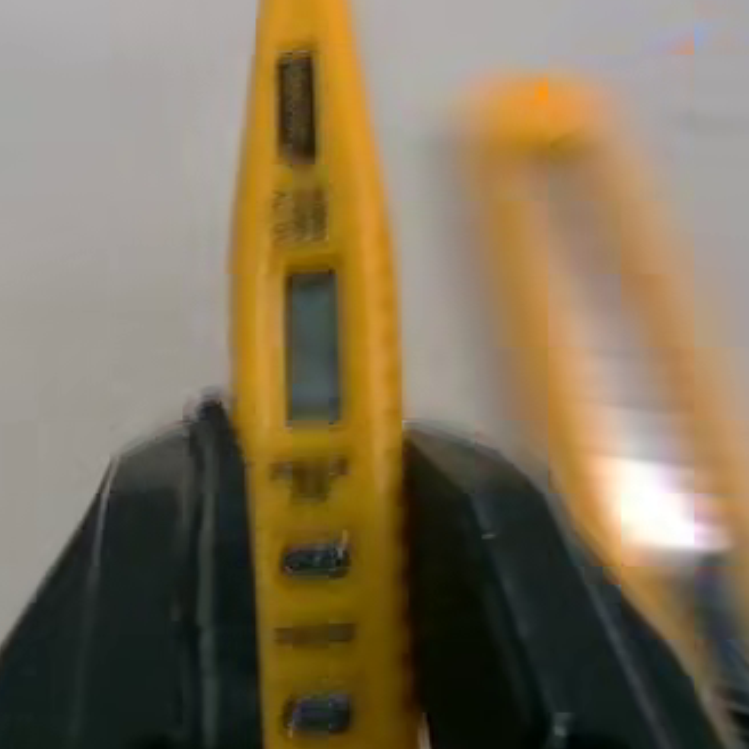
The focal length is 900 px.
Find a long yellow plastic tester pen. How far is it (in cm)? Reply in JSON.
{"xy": [313, 318], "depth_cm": 8.9}
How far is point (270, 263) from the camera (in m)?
0.091
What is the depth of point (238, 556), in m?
0.068
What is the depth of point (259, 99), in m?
0.097
